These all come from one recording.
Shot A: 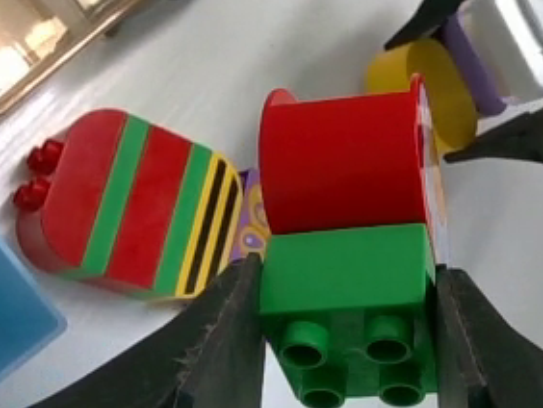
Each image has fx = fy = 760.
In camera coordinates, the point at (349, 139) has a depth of 14.9 cm.
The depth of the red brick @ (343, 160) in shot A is 14.8 cm.
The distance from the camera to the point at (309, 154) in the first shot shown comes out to 15.1 cm.
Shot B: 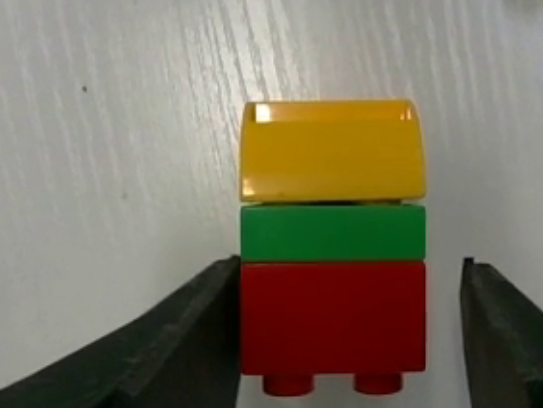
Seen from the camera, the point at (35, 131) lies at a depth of 19.4 cm.
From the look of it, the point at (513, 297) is 11.8 cm from the camera.
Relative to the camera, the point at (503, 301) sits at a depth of 11.7 cm.
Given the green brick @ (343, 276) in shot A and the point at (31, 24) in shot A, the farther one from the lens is the point at (31, 24) in shot A.
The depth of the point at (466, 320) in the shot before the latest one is 10.8 cm.
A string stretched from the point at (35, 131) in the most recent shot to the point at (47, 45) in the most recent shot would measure 2.1 cm.
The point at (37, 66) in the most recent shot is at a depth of 19.4 cm.
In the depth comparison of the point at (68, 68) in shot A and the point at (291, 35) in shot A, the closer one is the point at (68, 68) in shot A.
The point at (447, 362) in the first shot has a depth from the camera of 11.1 cm.
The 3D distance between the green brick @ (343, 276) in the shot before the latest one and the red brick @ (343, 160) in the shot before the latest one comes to 2.4 cm.
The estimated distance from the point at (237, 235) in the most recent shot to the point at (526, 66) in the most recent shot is 8.5 cm.
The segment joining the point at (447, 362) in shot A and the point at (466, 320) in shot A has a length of 0.8 cm.
